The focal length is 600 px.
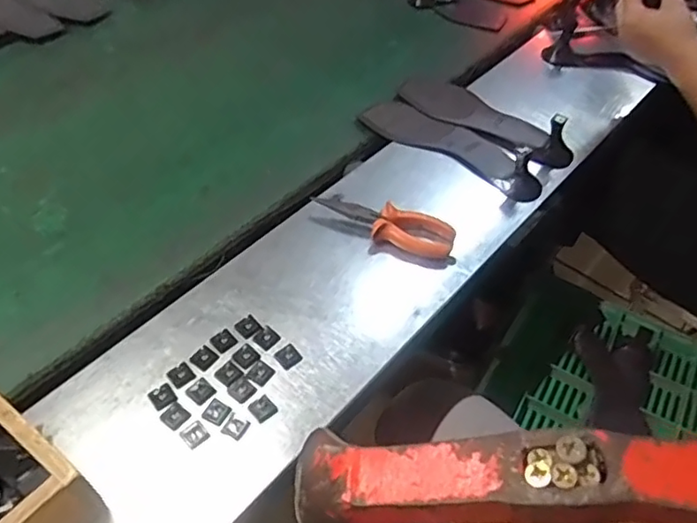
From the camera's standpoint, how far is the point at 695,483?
0.156 m

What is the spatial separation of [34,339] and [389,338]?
331mm

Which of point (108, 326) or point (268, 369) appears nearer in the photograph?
point (268, 369)

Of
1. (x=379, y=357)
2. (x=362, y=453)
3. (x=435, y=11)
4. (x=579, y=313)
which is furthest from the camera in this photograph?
(x=435, y=11)

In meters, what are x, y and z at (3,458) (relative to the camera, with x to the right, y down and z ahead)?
(-0.247, 0.141, 0.449)

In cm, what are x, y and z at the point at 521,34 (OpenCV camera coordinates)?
(26.6, -34.9, 91.1)

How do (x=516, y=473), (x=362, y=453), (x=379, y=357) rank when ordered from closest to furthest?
(x=516, y=473), (x=362, y=453), (x=379, y=357)

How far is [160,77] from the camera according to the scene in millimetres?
847

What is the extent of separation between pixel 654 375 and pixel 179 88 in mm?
742

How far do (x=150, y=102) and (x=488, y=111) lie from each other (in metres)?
0.445

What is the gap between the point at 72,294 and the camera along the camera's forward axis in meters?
0.613

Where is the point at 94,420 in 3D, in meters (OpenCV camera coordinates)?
(-0.208, 0.131, 0.509)

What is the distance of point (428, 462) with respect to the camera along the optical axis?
0.176 meters

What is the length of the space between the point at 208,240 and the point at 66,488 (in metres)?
0.299

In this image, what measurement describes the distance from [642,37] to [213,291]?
1.824 feet

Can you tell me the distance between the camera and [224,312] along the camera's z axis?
581mm

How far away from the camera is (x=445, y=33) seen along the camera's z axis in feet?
3.169

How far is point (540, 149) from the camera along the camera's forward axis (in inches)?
28.12

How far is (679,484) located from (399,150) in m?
0.610

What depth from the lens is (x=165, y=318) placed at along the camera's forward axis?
57.9 cm

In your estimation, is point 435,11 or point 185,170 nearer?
point 185,170

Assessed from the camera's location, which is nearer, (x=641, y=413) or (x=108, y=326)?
(x=108, y=326)

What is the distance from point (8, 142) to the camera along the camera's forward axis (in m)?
0.772
